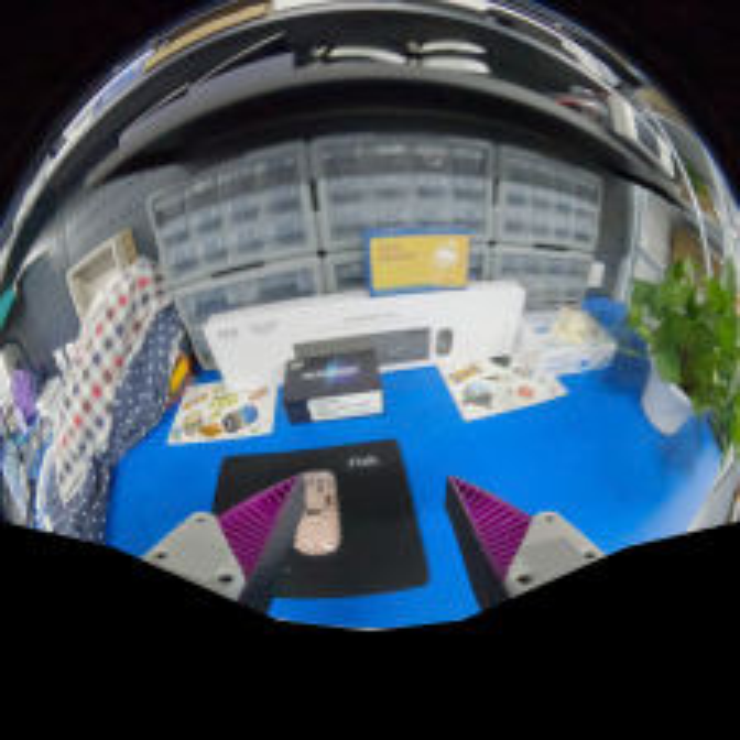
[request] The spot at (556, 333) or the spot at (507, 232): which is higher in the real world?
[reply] The spot at (507, 232).
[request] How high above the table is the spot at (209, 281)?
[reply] ~197 mm.
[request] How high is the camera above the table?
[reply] ~328 mm.
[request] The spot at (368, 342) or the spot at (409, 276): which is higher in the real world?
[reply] The spot at (409, 276).
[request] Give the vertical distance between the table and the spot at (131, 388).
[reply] ~97 mm.
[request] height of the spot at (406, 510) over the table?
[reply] ~0 mm.
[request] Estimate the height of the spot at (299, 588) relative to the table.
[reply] ~0 mm.
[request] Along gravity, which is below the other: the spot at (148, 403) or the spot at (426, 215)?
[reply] The spot at (148, 403).
